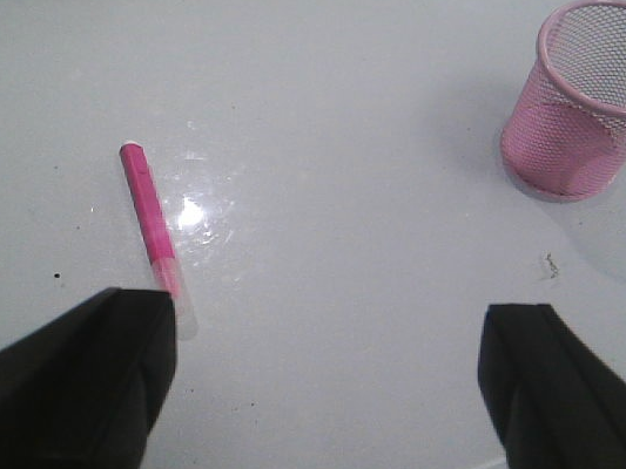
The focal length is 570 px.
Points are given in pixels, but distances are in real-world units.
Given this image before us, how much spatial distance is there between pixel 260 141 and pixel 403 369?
0.189 meters

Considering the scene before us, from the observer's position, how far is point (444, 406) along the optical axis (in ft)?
1.088

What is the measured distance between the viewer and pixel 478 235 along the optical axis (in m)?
0.378

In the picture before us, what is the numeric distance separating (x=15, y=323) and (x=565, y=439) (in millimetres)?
357

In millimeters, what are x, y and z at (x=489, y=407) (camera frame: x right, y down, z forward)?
(32, 31, 105)

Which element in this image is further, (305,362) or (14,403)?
(305,362)

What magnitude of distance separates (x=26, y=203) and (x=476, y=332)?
308 millimetres

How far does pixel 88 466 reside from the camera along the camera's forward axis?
74 millimetres

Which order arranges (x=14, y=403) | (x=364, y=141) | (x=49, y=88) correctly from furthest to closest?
(x=49, y=88), (x=364, y=141), (x=14, y=403)

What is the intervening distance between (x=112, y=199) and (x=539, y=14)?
0.367 m

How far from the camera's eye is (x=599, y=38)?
0.348m

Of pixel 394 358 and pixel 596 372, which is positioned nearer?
pixel 596 372

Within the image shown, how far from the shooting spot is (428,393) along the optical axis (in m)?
0.335

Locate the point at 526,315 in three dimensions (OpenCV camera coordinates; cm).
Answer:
(3.8, 1.4, 10.1)

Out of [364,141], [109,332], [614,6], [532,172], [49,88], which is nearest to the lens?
[109,332]

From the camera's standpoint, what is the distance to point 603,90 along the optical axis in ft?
1.224

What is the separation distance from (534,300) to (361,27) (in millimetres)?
257

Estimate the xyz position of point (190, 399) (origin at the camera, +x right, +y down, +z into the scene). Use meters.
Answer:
(-0.069, 0.093, 0.338)

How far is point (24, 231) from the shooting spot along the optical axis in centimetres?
39.0

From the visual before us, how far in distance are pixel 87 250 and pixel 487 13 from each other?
36.0cm

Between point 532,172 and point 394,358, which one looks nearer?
point 394,358

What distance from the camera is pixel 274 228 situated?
15.15 inches

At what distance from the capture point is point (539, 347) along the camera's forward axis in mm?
93
